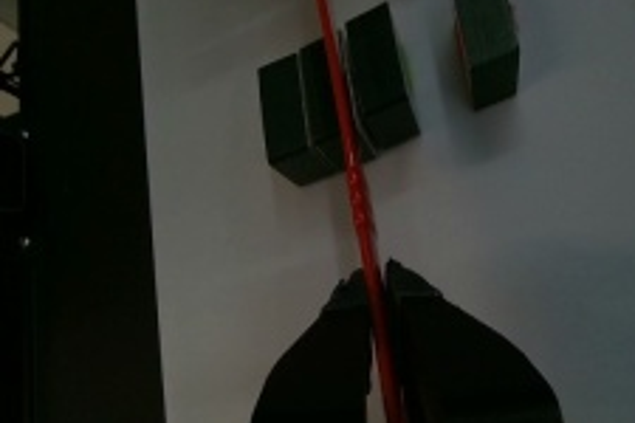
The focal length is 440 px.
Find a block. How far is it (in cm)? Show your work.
Pixel: (486, 23)
Edge pixels: (459, 34), (512, 23)
Apparent span = √((512 - 459)² + (34 - 23)²) = 54 px
Physical span ≈ 2.1 cm
Depth = focal length × physical span / apparent span = 440 × 2.1 / 54 = 17.1 cm
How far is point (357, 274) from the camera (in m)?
0.126
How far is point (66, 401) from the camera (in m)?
0.274
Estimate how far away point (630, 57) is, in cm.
19.5
